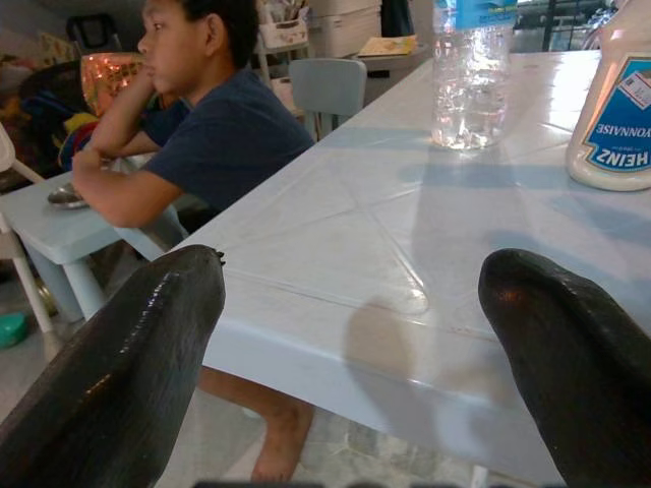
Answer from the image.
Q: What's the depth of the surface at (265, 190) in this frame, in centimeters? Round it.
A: 33 centimeters.
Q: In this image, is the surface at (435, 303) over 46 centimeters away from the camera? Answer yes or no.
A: No.
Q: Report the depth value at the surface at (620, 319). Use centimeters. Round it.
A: 7 centimeters.
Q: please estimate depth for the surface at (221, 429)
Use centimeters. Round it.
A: 96 centimeters.
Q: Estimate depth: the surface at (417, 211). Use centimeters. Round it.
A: 27 centimeters.
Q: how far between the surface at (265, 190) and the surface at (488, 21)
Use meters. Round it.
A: 0.21 meters.
